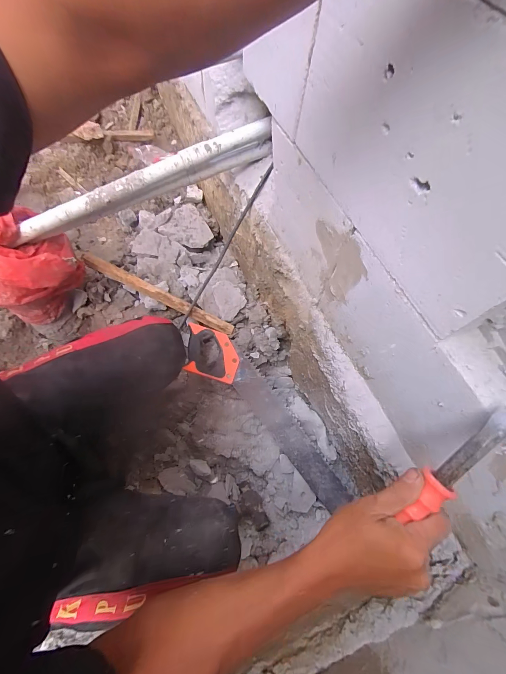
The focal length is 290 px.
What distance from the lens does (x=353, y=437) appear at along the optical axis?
1.753 ft

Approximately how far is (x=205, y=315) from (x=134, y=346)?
0.946 feet

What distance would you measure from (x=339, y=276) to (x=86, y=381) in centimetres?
42.1

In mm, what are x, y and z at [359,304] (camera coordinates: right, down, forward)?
(155, -47, 423)

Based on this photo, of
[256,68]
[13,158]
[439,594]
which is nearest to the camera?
[13,158]

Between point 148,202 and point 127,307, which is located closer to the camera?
point 127,307

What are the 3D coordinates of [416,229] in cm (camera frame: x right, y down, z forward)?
(16.4, -10.9, 29.0)

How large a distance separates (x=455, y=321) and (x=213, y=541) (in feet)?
1.371

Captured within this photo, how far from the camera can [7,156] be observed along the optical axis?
186 mm

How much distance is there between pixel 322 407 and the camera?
0.630 metres

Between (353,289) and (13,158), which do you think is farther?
(353,289)

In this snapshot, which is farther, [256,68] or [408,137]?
[256,68]

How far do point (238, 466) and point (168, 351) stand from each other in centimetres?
34.5

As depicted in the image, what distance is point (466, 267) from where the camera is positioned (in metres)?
0.255

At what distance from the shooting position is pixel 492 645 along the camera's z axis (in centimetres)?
27.8

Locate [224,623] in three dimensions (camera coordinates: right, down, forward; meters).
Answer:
(-0.027, 0.267, 0.270)

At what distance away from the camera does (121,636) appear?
0.281m

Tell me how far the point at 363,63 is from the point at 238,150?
0.380m

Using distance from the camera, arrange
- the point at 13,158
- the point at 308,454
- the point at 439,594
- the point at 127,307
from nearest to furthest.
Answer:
the point at 13,158, the point at 439,594, the point at 308,454, the point at 127,307

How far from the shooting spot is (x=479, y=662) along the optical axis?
269 millimetres

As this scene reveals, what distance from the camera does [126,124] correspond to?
1.065 metres

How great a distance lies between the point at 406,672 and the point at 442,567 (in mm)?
152

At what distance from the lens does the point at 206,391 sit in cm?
71.0
